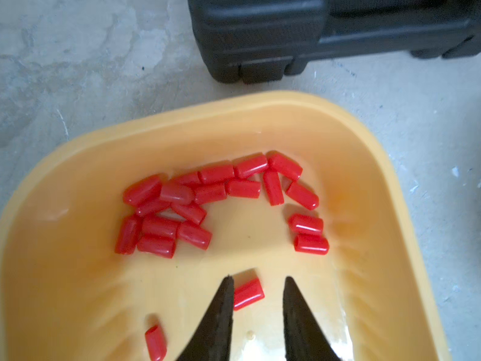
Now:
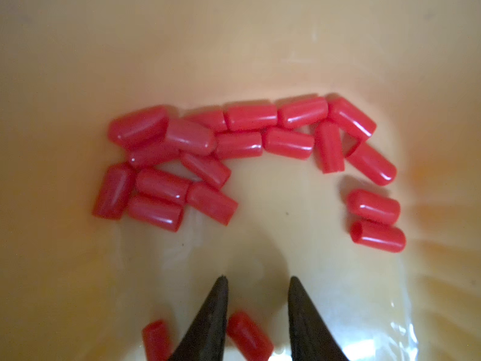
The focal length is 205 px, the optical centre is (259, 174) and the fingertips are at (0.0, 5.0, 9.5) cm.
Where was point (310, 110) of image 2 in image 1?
[256, 165]
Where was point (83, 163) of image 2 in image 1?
[107, 219]
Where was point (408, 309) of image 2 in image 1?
[339, 295]
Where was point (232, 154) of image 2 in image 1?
[206, 200]
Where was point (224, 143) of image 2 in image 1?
[199, 194]
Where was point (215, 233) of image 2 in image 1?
[198, 256]
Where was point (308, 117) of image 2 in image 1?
[256, 169]
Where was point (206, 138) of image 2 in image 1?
[187, 192]
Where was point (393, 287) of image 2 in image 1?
[327, 280]
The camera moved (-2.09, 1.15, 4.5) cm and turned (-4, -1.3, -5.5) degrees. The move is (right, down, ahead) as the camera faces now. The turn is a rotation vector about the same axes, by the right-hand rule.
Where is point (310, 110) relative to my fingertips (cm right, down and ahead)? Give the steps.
Same point in image 1: (256, 165)
Lens distortion: small
Without the rotation = (256, 165) rotated by (4, 1.3, 5.5) degrees = (262, 151)
Parallax in x = 262 - 310 = -48 px
Pixels from centre = 262 - 259 = 3 px
Depth = (focal length * move right - pixels from centre * move ahead) / parallax = (205 * (-2.09) - 3 * 4.5) / (-48) = (-428.45 - 13.5) / (-48) = -441.95 / (-48) = 9.2 cm
Right of the camera ≈ 2.2 cm
Down from the camera ≈ -2.7 cm
Offset = (right, down, depth) - fingertips = (2.2, -2.7, 9.2) - (0.0, 5.0, 9.5) = (2.2, -7.7, -0.3) cm
Is that point where the fingertips would close? no
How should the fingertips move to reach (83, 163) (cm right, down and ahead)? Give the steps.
Same point in image 1: (107, 219)
Lens distortion: small
Without the rotation = (107, 219) rotated by (4, 1.3, 5.5) degrees = (113, 190)
Parallax in x = 113 - 83 = 30 px
Pixels from centre = 113 - 259 = -146 px
Depth = (focal length * move right - pixels from centre * move ahead) / parallax = (205 * (-2.09) - (-146) * 4.5) / 30 = (-428.45 - (-657)) / 30 = 228.55 / 30 = 7.6 cm
Right of the camera = (x - centre x) * depth / focal length = (83 - 259) * 7.6 / 205 = -6.5 cm
Down from the camera = (y - centre y) * depth / focal length = (163 - 174) * 7.6 / 205 = -0.4 cm
Offset = (right, down, depth) - fingertips = (-6.5, -0.4, 7.6) - (0.0, 5.0, 9.5) = (-6.5, -5.4, -1.9) cm
Is that point where the fingertips would close? no
